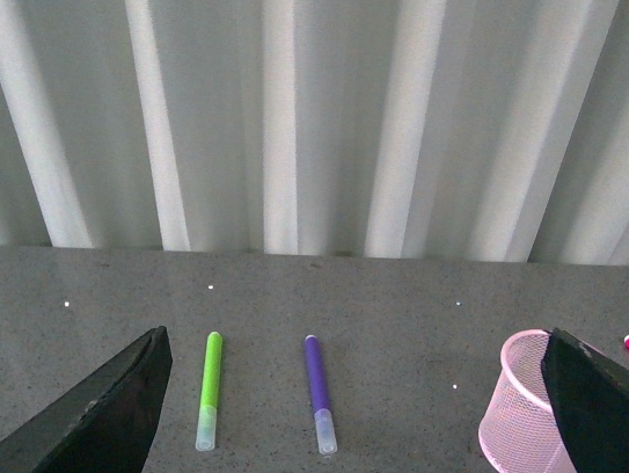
The camera is separated from the purple pen at pixel (317,392) by 16.9 inches.
The camera is separated from the point at (302,189) by 23.7 inches.
The camera is separated from the point at (573,262) by 27.3 inches.
